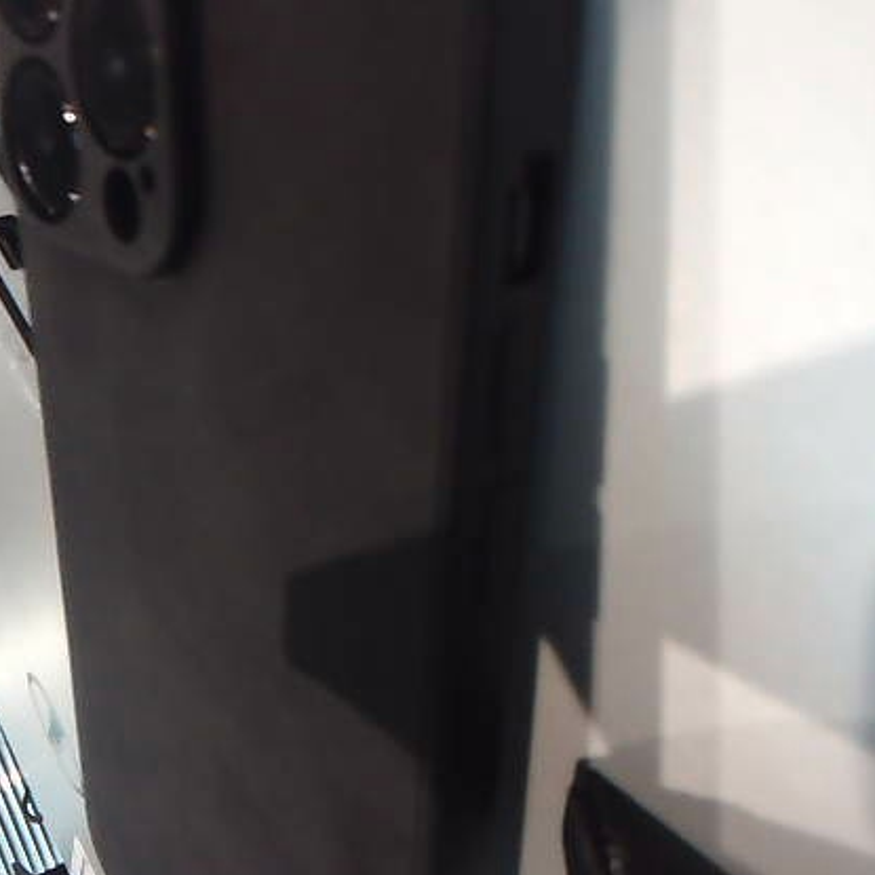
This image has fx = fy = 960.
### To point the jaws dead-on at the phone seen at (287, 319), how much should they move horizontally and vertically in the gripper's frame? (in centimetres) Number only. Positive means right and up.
[0.1, 4.4]

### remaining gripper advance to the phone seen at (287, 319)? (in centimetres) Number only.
1.9

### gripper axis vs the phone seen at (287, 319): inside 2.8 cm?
no

